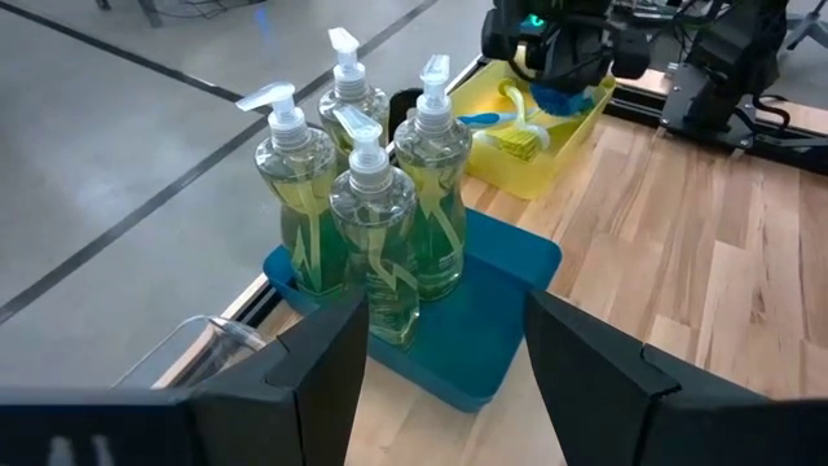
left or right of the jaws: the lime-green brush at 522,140 To reach the lime-green brush at 522,140, the hand has to go right.
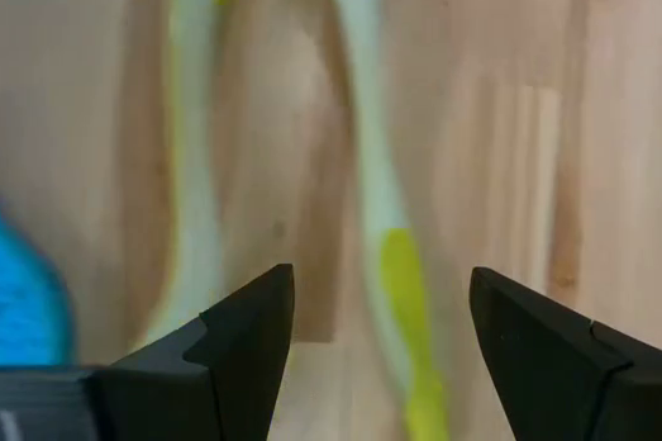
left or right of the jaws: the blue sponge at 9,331 To reach the blue sponge at 9,331, the hand has to go left.
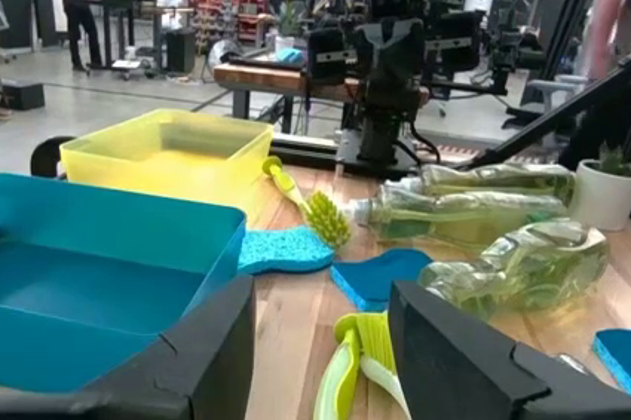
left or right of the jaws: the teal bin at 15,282 To reach the teal bin at 15,282, the hand has to go left.
